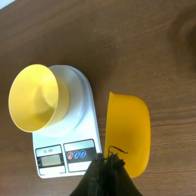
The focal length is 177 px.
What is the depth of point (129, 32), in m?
0.34
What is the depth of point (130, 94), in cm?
32.4
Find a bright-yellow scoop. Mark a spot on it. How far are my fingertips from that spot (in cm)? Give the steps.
Where the fingertips would meet: pixel (108, 162), depth ≈ 9.5 cm
Bright-yellow scoop: pixel (129, 133), depth ≈ 11.2 cm
Ahead = object depth - fingertip depth = 11.2 - 9.5 = 1.7 cm
Right of the fingertips ≈ 1.4 cm
Down from the fingertips ≈ -1.2 cm
Total distance = √(ahead² + right² + down²) = √(1.7² + 1.4² + (-1.2)²) = 2.5 cm
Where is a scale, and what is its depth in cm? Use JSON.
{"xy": [66, 155], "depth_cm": 33.9}
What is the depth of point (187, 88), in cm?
28.7
